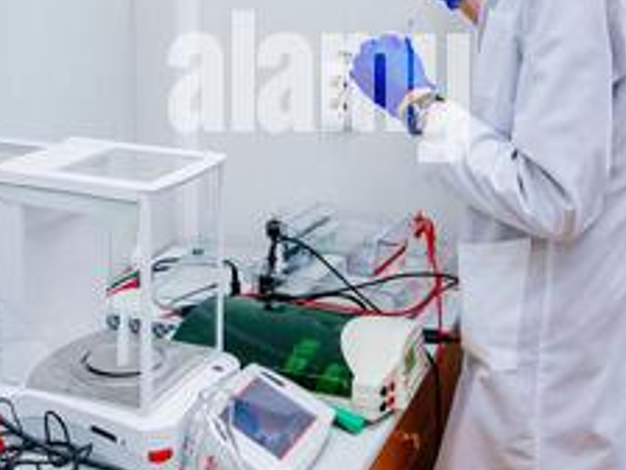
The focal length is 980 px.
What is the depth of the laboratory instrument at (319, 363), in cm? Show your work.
Endpoints: (193, 306), (411, 399)
Actual size ≈ 33.1 cm
Apparent size = √((411 − 193)² + (399 − 306)²) = 237 px
Depth = focal length × actual size / apparent size = 980 × 33.1 / 237 = 136.9 cm
